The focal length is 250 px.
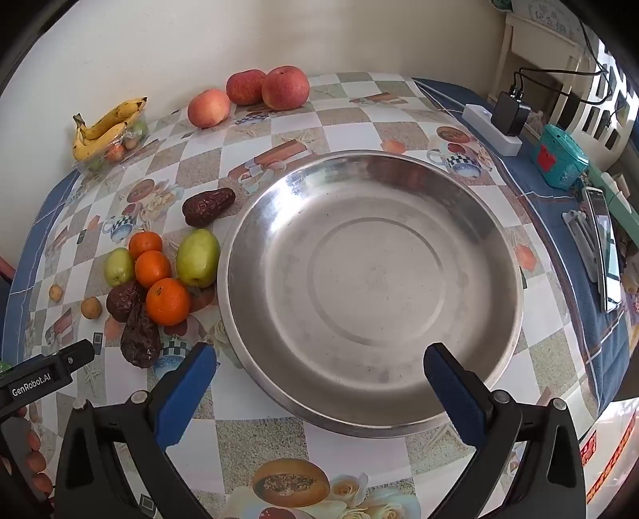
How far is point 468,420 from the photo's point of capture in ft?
0.20

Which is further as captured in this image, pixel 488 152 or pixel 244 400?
pixel 488 152

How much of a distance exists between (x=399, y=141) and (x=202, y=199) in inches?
9.34

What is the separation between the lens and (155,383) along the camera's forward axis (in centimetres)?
15.8

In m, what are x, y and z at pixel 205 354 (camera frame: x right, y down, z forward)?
(-0.050, 0.035, 0.095)

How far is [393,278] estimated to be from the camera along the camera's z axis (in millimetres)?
191

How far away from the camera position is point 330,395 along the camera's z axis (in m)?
0.14

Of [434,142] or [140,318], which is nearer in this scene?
[140,318]

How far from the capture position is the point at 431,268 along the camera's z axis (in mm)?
191

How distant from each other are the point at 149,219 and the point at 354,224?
0.24m

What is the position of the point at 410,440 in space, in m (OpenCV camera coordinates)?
(0.063, 0.115, 0.132)

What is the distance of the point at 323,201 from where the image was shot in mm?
224

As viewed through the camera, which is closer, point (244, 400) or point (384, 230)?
point (244, 400)

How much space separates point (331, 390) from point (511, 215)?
26.3 cm

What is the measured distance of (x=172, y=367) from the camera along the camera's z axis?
16.5 centimetres

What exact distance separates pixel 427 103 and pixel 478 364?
1.391 feet

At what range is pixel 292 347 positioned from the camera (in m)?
0.17

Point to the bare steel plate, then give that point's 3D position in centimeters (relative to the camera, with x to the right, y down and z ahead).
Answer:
[495, 239], at (15.3, -3.0, 17.0)
